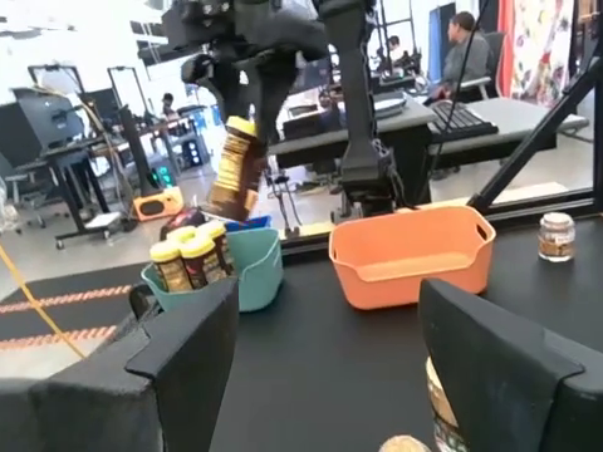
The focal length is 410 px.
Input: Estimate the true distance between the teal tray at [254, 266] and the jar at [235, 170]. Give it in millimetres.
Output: 193 millimetres
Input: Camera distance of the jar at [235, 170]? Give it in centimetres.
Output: 42.0 centimetres
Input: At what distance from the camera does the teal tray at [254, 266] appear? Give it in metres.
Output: 0.574 metres
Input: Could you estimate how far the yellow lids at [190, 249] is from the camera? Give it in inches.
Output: 23.2 inches
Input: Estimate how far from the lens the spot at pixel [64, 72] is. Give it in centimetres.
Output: 409.9 centimetres
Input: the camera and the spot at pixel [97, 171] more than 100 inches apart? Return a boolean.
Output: true
